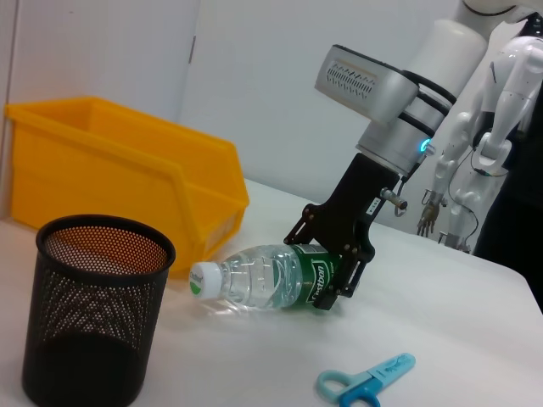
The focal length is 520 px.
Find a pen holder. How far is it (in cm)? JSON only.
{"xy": [91, 334], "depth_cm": 30.6}
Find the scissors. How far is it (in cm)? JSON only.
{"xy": [362, 386], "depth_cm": 40.9}
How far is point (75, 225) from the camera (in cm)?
34.8
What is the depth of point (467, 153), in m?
2.310
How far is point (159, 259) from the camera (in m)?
0.350
